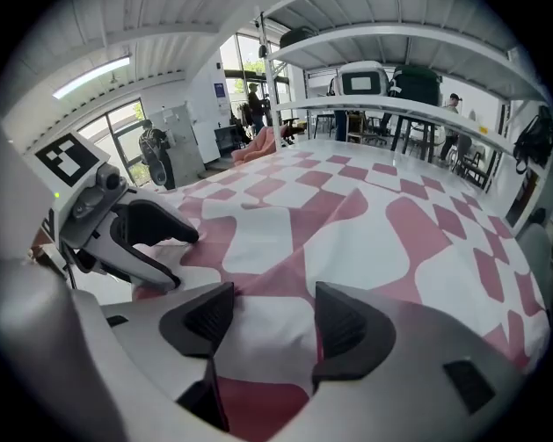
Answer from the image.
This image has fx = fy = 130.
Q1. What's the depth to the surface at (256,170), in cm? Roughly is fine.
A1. Estimated at 37 centimeters.

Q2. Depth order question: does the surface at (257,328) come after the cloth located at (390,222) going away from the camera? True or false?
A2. false

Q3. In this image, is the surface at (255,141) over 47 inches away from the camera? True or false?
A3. true

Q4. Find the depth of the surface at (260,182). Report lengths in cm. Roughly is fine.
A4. That's 30 centimeters.

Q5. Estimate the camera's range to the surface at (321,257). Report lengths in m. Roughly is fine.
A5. The depth is 0.11 meters.

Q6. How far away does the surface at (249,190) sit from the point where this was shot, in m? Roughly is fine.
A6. Close to 0.28 meters.

